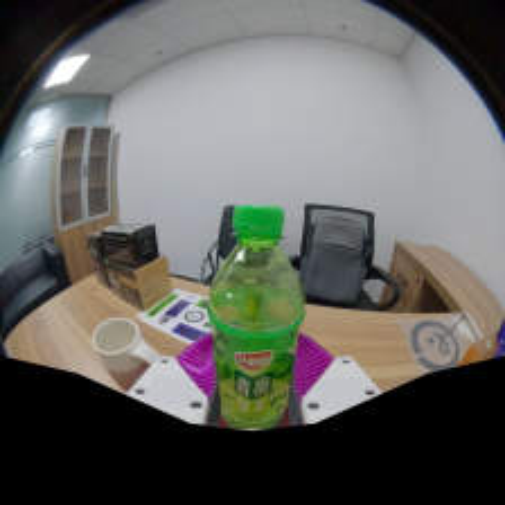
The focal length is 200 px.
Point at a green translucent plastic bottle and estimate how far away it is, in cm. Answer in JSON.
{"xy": [255, 303], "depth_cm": 8.5}
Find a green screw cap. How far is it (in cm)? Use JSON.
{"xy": [264, 222], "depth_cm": 9.1}
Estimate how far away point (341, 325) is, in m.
0.330
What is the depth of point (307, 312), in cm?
37.9
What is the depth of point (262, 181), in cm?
135.3
